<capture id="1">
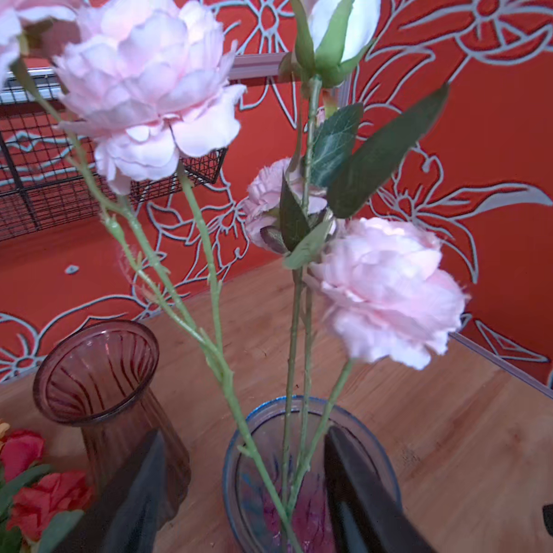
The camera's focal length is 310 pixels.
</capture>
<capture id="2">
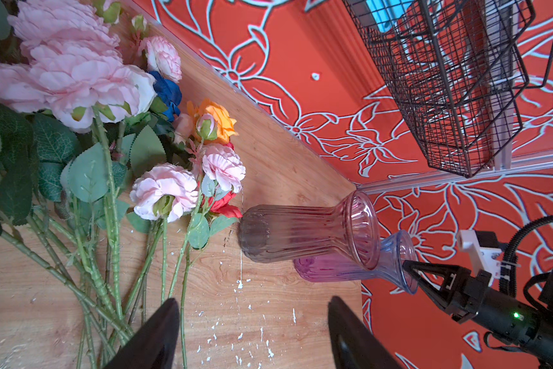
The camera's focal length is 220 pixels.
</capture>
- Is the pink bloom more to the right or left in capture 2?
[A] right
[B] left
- B
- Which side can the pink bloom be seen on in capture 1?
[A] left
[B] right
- A
